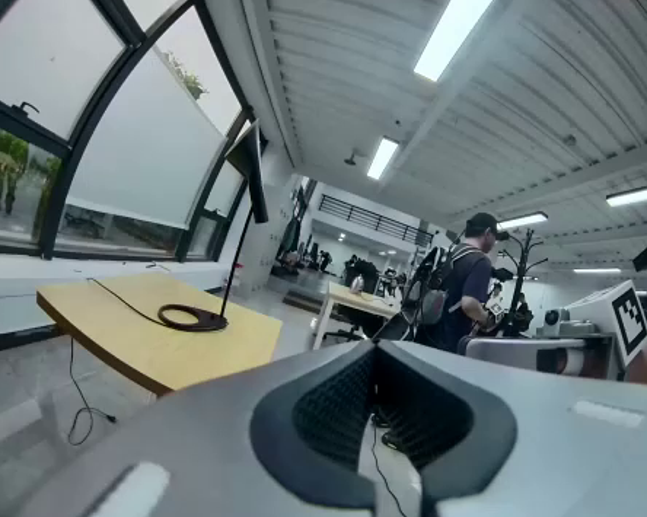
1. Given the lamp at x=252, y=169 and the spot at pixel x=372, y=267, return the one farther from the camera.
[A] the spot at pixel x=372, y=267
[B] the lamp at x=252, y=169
[A]
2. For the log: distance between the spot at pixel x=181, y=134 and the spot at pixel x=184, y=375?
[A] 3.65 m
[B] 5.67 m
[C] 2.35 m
[C]
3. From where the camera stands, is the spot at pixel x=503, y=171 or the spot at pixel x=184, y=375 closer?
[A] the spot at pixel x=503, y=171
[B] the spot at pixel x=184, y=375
[B]
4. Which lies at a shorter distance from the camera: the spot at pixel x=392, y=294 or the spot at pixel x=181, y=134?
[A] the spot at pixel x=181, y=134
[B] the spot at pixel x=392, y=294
[A]
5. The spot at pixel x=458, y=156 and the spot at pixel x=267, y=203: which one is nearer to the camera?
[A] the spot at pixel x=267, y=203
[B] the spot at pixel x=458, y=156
[B]
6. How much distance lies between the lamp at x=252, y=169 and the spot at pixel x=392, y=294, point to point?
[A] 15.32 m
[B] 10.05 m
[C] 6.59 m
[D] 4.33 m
[D]
